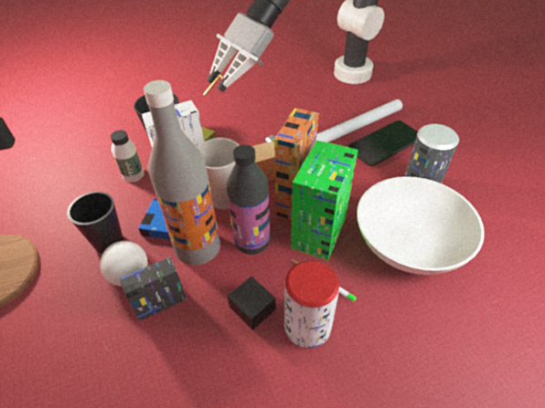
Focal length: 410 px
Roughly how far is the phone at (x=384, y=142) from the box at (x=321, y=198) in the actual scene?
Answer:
~349 millimeters.
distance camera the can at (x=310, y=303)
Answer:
~473 millimeters.
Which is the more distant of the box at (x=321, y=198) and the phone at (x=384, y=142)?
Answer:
The phone.
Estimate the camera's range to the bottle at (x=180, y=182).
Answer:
~521 millimeters.
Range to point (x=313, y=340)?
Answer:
~540 millimeters.
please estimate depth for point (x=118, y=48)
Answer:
~1167 millimeters.
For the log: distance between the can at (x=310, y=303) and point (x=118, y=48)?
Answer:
~1017 millimeters.
